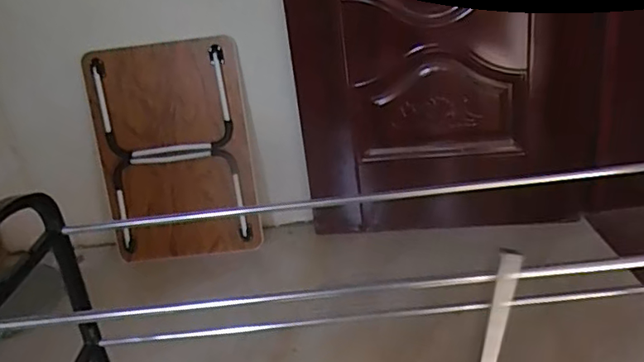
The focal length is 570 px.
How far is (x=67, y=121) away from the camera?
1.944 metres

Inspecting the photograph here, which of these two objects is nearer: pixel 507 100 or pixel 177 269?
pixel 507 100

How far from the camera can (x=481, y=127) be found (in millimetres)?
1687

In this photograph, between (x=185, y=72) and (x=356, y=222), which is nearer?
(x=185, y=72)

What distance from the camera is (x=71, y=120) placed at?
6.409 ft

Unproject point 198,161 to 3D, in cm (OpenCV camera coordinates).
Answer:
(-38.3, -6.0, 176.9)

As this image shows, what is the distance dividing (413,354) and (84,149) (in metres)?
1.355

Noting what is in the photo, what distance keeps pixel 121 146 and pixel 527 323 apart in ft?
4.144

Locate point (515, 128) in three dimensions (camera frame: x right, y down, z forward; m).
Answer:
(0.556, -0.151, 1.645)

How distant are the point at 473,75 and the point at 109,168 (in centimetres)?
112.6

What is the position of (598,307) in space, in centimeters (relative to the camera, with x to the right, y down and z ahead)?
(61.6, 28.3, 127.3)

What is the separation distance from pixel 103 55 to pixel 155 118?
242 millimetres

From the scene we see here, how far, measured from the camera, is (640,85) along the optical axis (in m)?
1.661

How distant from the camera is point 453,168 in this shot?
177.3 centimetres

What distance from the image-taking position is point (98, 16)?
1.909 m

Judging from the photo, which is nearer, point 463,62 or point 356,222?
point 463,62

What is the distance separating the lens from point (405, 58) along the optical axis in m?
1.753

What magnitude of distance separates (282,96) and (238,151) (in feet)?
0.727

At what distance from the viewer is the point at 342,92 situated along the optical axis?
1.718 metres

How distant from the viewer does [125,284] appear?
1.777 metres

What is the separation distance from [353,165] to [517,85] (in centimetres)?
53.3
